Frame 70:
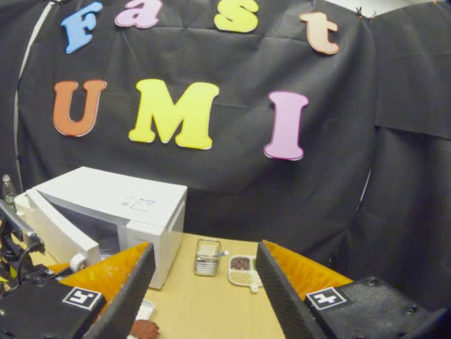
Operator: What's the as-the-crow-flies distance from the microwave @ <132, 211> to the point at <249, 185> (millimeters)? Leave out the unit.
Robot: 518
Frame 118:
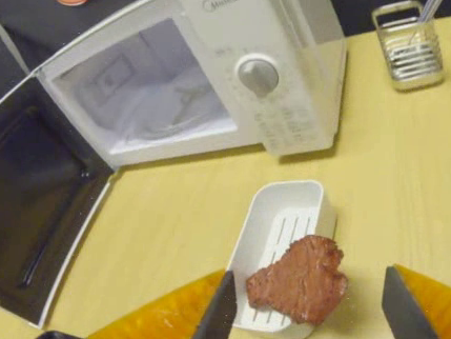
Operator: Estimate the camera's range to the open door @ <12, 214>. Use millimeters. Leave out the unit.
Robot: 387
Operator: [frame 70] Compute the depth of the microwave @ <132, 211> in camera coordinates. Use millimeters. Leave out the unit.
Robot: 454
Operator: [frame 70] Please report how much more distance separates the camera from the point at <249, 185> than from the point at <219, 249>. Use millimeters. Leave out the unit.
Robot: 230
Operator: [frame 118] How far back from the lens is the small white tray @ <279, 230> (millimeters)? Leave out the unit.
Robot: 316
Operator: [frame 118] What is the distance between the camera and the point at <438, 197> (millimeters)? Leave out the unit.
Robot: 265
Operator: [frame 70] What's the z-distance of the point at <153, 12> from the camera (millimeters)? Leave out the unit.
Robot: 675
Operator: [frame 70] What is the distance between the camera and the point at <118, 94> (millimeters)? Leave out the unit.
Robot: 786
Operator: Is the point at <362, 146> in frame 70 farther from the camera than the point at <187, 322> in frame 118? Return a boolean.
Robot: True
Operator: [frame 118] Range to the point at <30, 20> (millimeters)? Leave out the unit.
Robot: 883
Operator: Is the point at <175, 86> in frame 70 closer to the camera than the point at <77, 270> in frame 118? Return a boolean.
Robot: False
